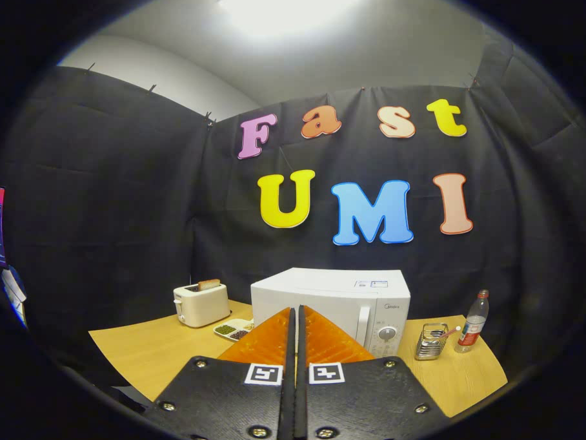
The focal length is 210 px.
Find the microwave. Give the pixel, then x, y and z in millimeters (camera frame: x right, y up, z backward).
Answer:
(333, 300), at (87, -200, -426)

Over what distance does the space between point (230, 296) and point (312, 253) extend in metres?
0.532

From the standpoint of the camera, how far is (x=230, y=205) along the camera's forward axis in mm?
1123

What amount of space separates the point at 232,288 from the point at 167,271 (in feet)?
1.265

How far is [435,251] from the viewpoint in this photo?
27.91 inches

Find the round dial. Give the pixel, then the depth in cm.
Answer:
[388, 333], 36.1 cm

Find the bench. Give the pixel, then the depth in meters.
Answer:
(152, 351), 0.404 meters

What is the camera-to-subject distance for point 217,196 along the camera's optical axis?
115.9cm

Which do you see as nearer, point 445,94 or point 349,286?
point 349,286

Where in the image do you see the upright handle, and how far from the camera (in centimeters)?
(363, 326), 37.5 centimeters

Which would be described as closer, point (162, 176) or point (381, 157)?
point (381, 157)

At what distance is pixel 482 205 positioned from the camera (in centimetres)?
64.3

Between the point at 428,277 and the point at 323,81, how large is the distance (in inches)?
96.43

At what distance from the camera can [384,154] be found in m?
0.859

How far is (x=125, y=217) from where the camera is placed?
31.89 inches

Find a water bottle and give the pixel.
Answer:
(474, 322)

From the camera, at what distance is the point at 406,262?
0.748 metres

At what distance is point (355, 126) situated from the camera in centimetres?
93.8

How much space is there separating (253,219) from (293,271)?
1.440 feet

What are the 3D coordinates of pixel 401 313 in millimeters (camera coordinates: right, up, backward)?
(226, -222, -359)

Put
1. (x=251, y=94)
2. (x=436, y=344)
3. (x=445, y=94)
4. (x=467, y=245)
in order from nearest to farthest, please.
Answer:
(x=436, y=344), (x=467, y=245), (x=445, y=94), (x=251, y=94)

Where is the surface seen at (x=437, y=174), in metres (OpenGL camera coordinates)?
(0.632, 0.233, -0.753)

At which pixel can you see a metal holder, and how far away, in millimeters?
[430, 343], 350 millimeters
